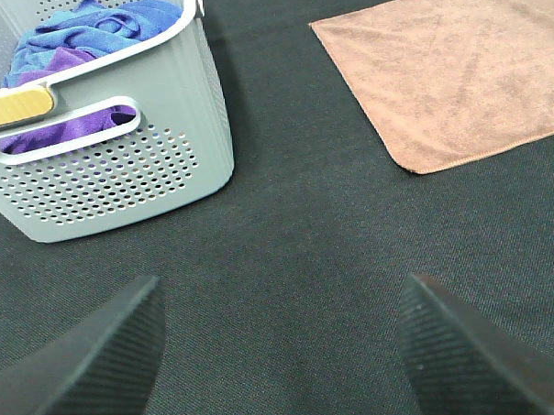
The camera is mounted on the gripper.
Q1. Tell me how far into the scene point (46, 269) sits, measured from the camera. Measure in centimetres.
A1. 44.7 centimetres

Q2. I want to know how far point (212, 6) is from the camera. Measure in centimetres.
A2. 71.2 centimetres

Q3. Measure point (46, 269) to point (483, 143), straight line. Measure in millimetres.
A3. 450 millimetres

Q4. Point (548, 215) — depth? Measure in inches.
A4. 15.5 inches

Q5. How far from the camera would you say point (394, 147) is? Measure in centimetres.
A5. 47.1 centimetres

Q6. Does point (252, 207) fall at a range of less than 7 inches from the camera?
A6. no

